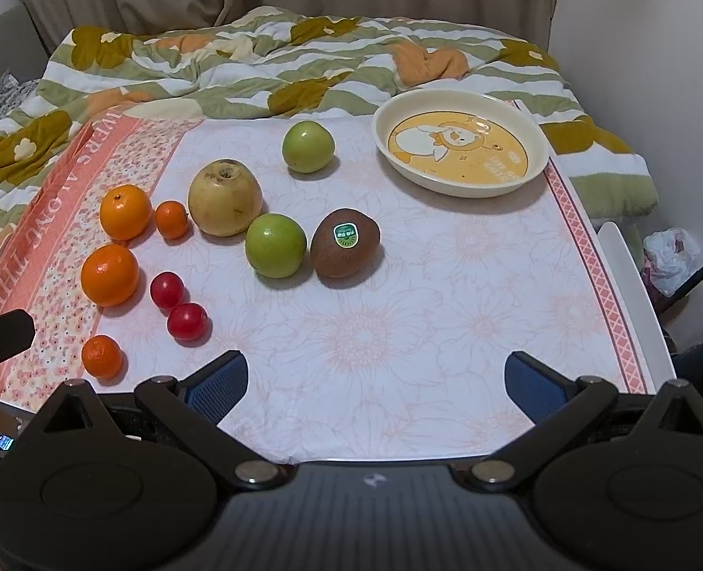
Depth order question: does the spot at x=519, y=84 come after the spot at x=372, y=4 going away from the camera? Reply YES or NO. NO
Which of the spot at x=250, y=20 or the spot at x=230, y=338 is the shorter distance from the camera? the spot at x=230, y=338
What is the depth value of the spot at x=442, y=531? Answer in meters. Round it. 0.05 m
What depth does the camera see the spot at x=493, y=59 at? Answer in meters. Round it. 0.96 m
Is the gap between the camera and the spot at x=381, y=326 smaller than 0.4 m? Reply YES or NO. YES
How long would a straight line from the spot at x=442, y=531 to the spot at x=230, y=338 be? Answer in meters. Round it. 0.29 m
